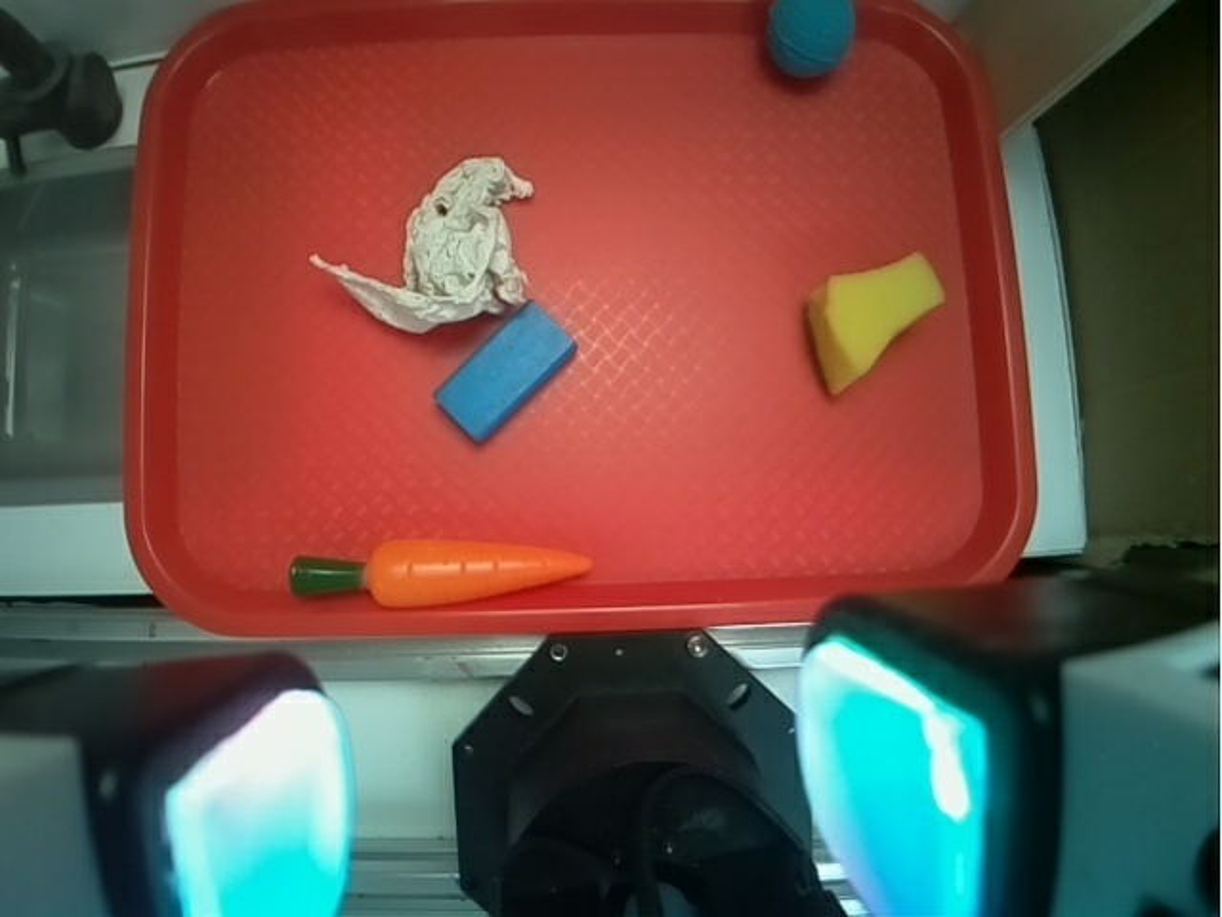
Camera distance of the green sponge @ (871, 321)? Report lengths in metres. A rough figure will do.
Approx. 0.28 m.

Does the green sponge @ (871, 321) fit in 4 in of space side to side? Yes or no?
Yes.

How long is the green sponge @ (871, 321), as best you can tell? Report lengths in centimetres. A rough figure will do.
Approx. 7 cm.

